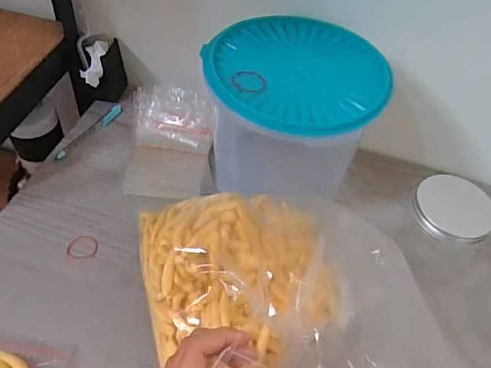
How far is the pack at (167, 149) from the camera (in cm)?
64.0
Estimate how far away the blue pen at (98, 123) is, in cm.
67.0
